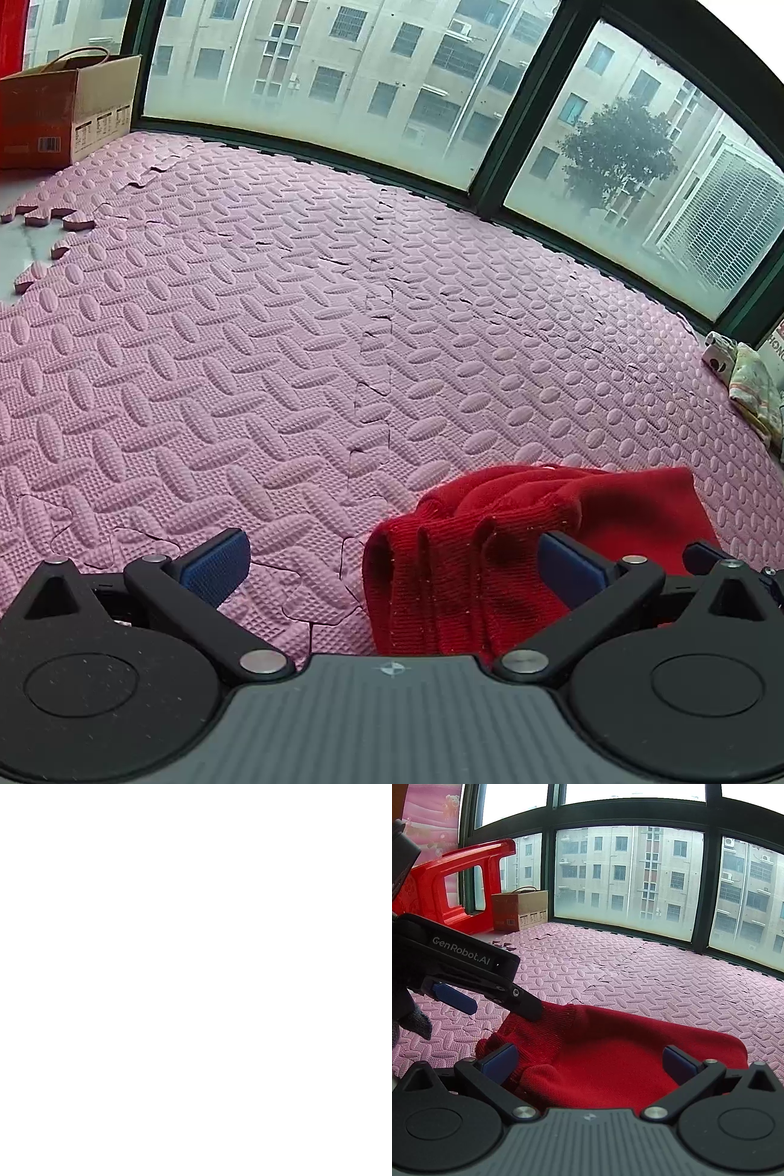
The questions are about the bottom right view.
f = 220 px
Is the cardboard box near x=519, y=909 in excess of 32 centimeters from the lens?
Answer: Yes.
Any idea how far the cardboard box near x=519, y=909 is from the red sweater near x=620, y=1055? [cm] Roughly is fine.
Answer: ~68 centimeters.
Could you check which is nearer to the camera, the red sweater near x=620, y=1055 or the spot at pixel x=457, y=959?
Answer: The spot at pixel x=457, y=959.
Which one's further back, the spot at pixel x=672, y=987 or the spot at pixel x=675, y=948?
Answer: The spot at pixel x=675, y=948.
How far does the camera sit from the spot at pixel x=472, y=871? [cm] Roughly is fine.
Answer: ~106 centimeters.
